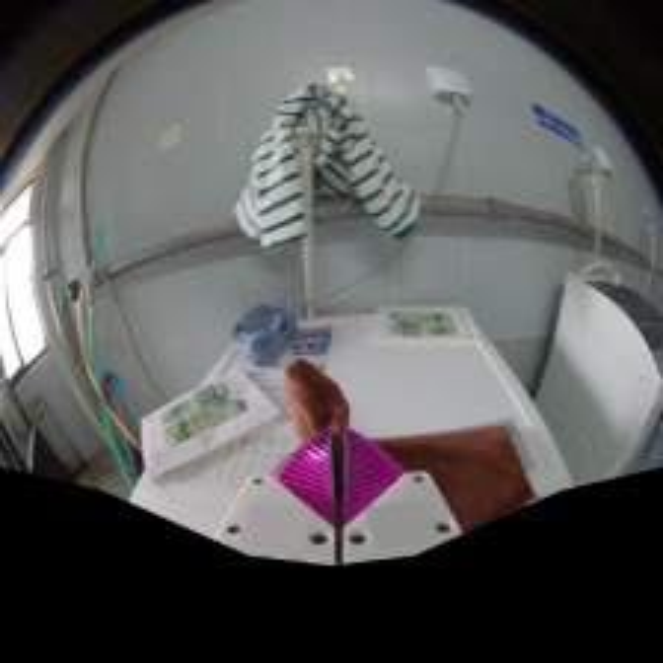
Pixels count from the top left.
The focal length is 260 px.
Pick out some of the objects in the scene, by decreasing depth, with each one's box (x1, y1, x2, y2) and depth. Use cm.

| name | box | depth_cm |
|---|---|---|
| blue cloth | [234, 305, 299, 367] | 53.9 |
| metal pipe | [104, 195, 651, 278] | 47.6 |
| striped shirt | [234, 86, 420, 252] | 39.4 |

